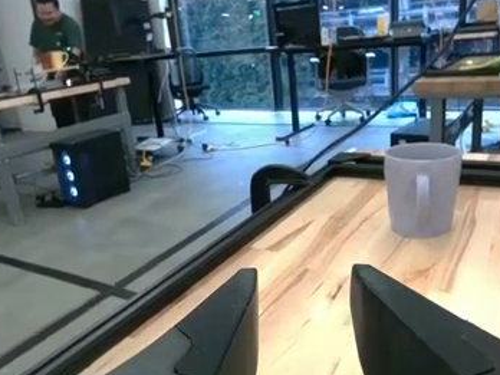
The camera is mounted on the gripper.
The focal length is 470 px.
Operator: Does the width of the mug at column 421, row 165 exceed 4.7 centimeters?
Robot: yep
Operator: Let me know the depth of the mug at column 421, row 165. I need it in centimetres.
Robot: From the lens, the mug at column 421, row 165 is about 53.6 centimeters away.
